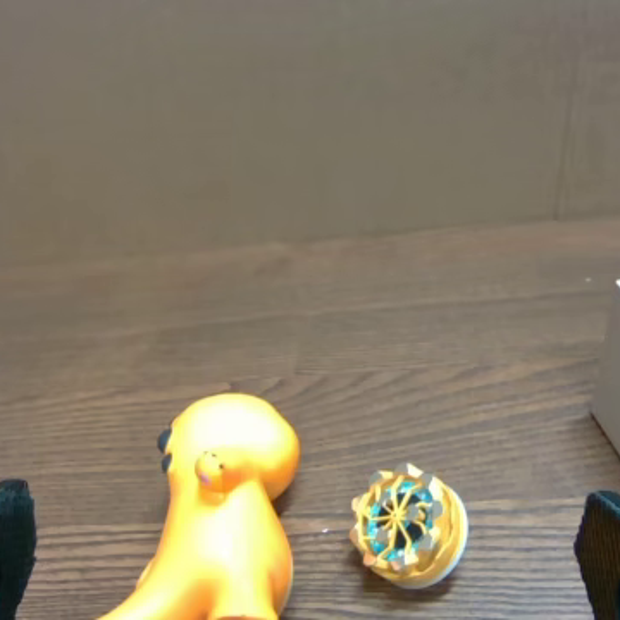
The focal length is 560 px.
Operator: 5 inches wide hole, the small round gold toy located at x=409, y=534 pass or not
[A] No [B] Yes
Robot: B
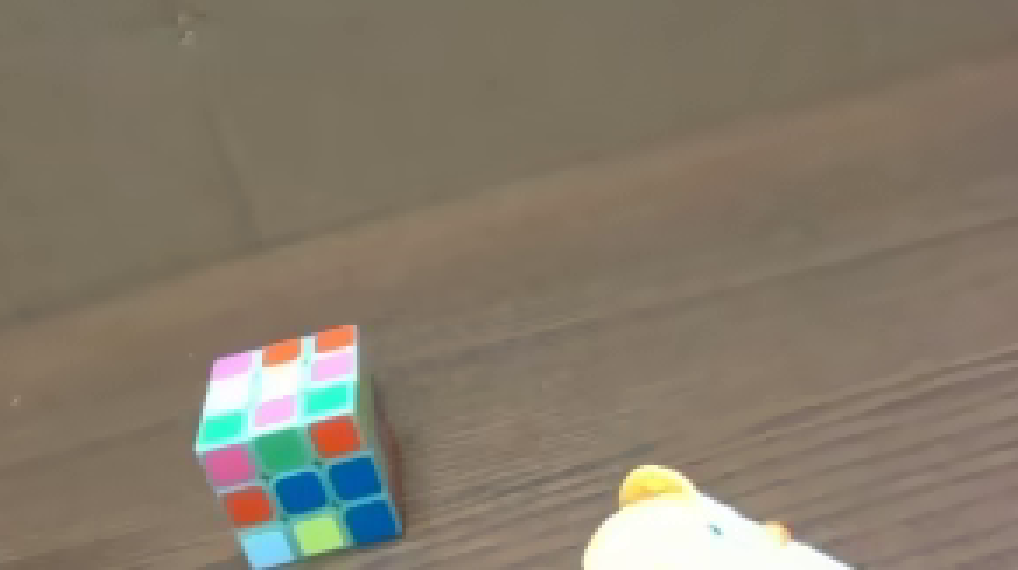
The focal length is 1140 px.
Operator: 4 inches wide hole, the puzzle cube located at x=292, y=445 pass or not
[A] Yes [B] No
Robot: A
